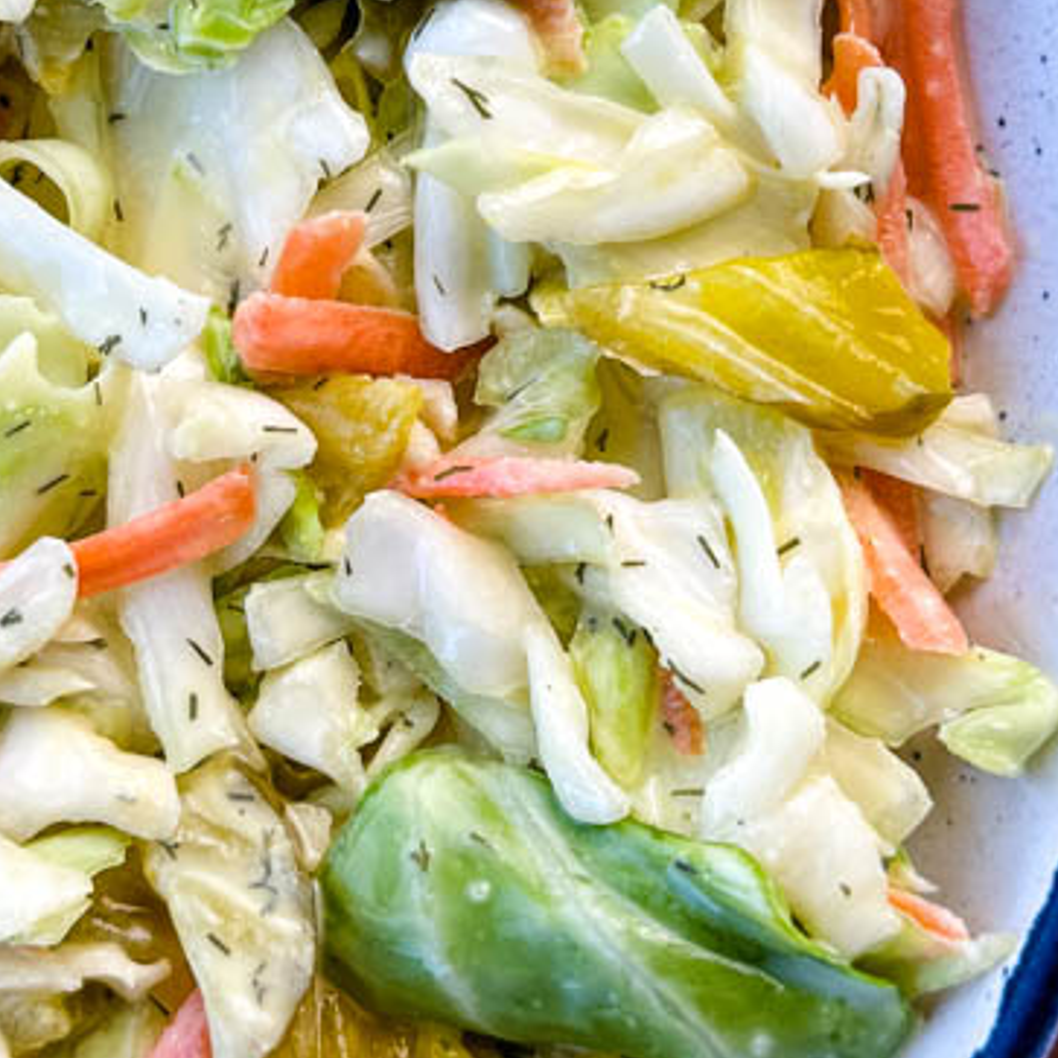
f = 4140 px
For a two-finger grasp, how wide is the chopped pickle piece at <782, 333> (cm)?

1.0 cm.

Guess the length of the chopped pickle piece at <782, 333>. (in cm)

2.6 cm.

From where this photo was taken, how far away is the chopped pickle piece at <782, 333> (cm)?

25.9 cm.

